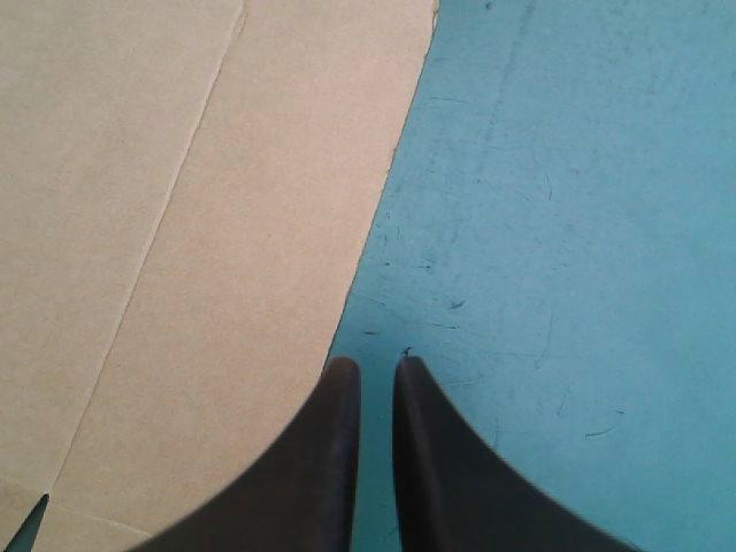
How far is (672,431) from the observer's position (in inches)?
10.40

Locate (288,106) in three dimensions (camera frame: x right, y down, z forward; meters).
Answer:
(-0.040, -0.072, 0.287)

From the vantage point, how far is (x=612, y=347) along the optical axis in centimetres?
27.0

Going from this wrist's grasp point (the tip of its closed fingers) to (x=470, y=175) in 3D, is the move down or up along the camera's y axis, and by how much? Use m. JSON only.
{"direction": "up", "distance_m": 0.069}

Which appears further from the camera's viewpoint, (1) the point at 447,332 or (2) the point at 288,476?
(1) the point at 447,332

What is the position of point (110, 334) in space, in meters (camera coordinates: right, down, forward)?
(-0.119, 0.040, 0.267)

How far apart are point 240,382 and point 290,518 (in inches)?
8.17

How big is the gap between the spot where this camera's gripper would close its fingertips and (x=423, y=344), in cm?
14.9

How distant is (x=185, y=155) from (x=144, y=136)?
0.02m

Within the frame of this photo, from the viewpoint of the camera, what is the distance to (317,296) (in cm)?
27.1

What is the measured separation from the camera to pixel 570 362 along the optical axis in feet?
0.88

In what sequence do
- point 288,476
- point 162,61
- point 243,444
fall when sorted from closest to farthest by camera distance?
point 288,476
point 243,444
point 162,61

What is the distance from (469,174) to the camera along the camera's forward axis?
0.926 feet

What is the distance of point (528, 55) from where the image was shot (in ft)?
0.96

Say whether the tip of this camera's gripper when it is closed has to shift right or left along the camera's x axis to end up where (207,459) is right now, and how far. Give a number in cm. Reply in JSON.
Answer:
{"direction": "left", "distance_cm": 7.3}

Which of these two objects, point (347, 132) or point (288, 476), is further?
point (347, 132)

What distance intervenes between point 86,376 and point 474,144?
0.705 feet

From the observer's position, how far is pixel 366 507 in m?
0.26

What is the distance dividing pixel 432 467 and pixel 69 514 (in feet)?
0.79

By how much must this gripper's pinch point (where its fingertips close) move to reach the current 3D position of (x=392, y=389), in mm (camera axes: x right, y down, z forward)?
(11, 33, 144)

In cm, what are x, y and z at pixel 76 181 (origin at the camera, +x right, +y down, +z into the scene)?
(-14.1, -3.3, 27.8)

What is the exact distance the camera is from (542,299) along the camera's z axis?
0.896 ft

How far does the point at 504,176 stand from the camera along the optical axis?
282 mm

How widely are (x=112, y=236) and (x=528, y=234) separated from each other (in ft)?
0.66

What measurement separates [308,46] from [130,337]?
16.8 cm

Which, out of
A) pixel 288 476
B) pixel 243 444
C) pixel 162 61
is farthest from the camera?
pixel 162 61
